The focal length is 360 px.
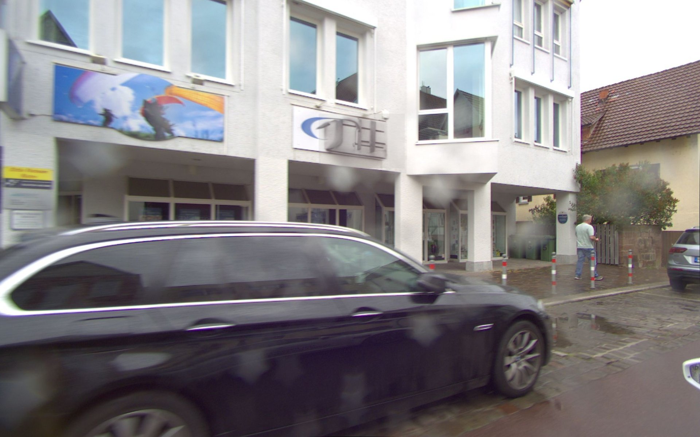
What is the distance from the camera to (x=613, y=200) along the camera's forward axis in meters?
13.6

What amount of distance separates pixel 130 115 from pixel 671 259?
1295 centimetres

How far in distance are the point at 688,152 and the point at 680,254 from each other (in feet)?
45.1

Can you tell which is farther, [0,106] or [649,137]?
[649,137]

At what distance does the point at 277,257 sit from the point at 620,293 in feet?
28.8

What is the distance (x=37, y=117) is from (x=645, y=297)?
12.2m

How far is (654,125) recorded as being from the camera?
63.7 ft

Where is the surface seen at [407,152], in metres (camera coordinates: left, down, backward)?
(-1.54, -1.86, -10.19)

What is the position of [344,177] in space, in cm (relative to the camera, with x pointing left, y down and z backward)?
(27, -143, -1219)

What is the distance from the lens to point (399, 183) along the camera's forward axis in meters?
10.1

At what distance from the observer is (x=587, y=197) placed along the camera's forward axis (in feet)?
46.9

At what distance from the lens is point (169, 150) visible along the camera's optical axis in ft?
26.2

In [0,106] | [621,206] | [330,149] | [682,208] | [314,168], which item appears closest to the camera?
[0,106]

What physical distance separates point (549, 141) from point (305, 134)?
10407 mm

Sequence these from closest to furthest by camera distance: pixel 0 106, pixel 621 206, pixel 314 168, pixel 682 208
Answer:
pixel 0 106 → pixel 314 168 → pixel 621 206 → pixel 682 208

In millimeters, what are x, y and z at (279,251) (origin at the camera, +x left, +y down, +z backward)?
(491, 198, -2422)

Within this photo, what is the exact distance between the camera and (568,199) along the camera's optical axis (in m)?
14.9

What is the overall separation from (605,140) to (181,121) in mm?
22444

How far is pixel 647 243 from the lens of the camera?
1524 cm

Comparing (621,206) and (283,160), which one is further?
(621,206)

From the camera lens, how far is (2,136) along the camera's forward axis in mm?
5998

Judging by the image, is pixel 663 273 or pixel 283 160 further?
pixel 663 273

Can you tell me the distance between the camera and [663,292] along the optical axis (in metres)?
9.01
